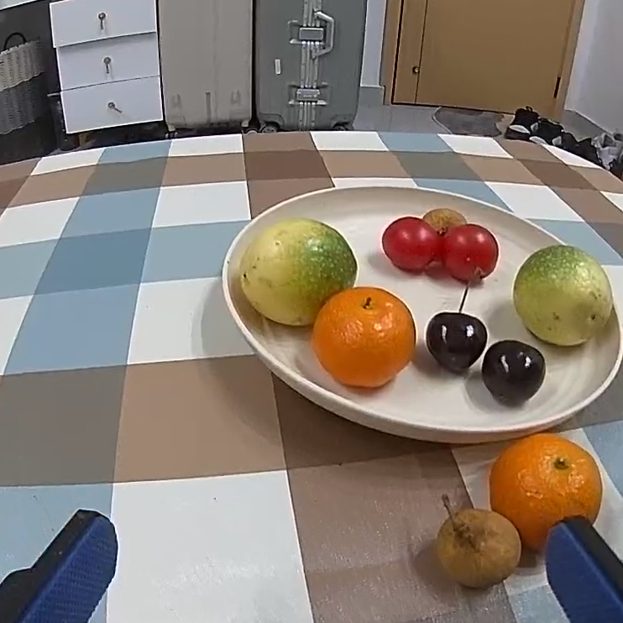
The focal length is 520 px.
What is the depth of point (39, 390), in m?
0.241
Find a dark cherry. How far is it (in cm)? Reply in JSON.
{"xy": [515, 368], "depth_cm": 23.3}
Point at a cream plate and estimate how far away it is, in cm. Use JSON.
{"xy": [426, 402], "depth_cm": 24.5}
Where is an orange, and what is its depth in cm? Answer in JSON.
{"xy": [543, 482], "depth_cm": 17.7}
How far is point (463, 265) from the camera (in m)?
0.308
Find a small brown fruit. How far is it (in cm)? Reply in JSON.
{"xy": [478, 546], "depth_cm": 16.9}
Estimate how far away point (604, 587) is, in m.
0.079
